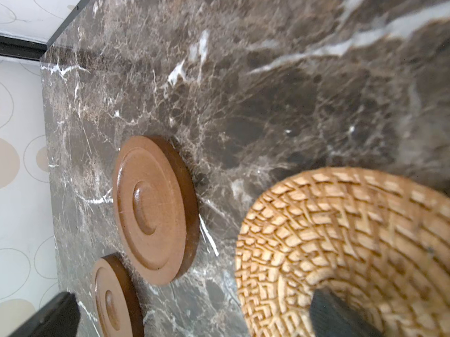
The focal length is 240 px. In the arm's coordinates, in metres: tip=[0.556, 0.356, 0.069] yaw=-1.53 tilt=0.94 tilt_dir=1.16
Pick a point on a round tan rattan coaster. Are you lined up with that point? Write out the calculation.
Round tan rattan coaster: at (355, 232)
Where the gripper would land if it went straight down: (256, 268)
Gap right in the image ≈ 0.041 m
Gap up in the image ≈ 0.029 m
Image right, in the arm's axes = (cos(yaw), sin(yaw)) = (cos(-1.53), sin(-1.53)) = (0.041, -0.999)
Image up, in the arm's axes = (-sin(yaw), cos(yaw)) = (0.999, 0.041)
Move = gap right × image right + gap up × image up = 0.041 × (0.041, -0.999) + 0.029 × (0.999, 0.041) = (0.031, -0.040) m
Target = tip + move = (0.556, 0.356) + (0.031, -0.040) = (0.587, 0.316) m
Distance to move = √(0.031² + (-0.040)²) = 0.051 m
Lined up (within 0.02 m)? 0.051 ≥ 0.02, so no
